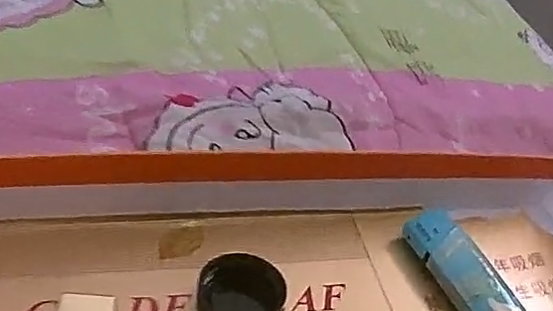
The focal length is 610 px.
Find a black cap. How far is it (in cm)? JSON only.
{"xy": [239, 295], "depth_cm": 20.9}
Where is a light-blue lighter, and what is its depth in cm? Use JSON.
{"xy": [479, 302], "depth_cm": 21.8}
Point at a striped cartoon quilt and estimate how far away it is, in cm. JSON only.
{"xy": [232, 36], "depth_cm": 33.4}
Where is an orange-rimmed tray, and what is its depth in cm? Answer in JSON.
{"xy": [221, 171], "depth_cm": 22.2}
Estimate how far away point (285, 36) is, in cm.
34.5
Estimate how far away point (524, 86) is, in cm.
36.7
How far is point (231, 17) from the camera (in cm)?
34.8
